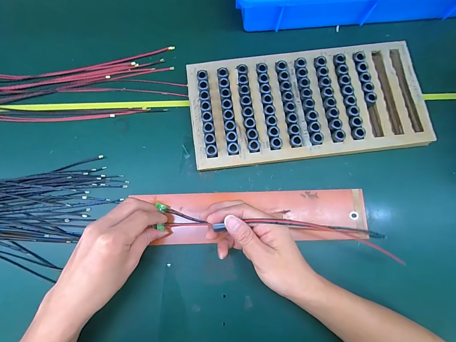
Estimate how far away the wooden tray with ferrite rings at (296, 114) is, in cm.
38.0
